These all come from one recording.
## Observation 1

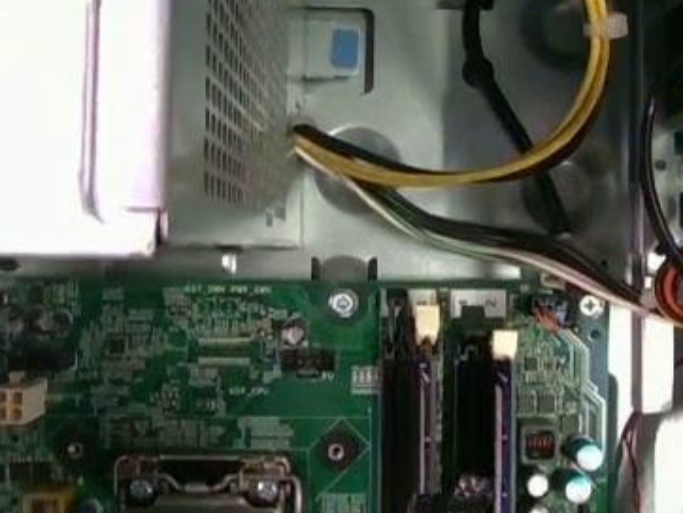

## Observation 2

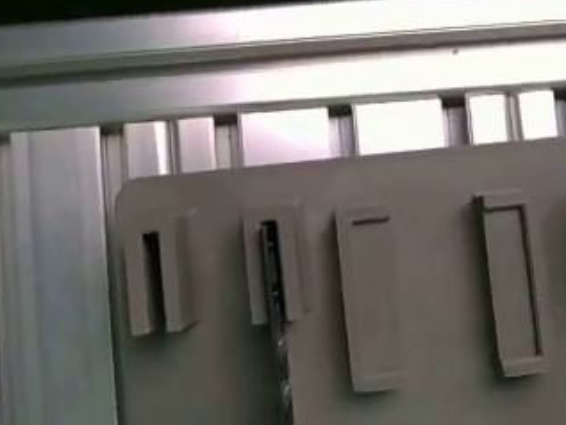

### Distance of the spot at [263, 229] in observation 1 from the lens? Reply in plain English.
Looks like 151 millimeters.

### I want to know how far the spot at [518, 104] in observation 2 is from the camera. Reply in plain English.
240 millimeters or so.

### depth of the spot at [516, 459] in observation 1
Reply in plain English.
The spot at [516, 459] in observation 1 sits about 212 millimeters away.

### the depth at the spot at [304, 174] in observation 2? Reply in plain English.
The camera is 235 millimeters from the spot at [304, 174] in observation 2.

